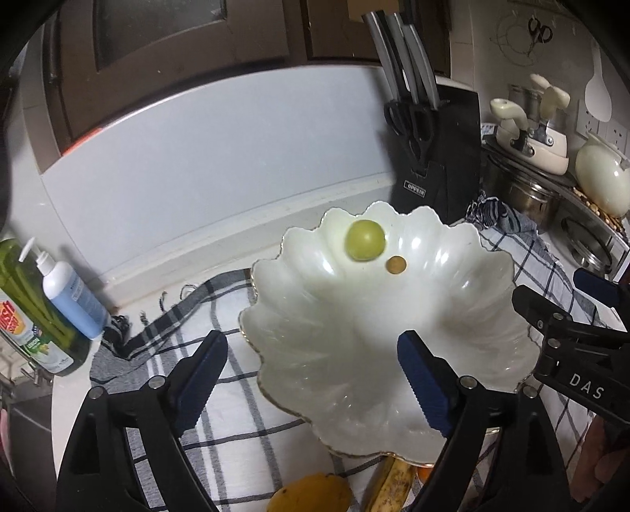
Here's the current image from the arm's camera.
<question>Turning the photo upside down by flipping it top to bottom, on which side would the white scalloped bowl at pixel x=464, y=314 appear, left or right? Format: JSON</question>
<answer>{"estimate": "right"}</answer>
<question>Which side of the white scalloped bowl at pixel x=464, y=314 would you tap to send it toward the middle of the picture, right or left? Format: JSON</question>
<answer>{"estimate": "right"}</answer>
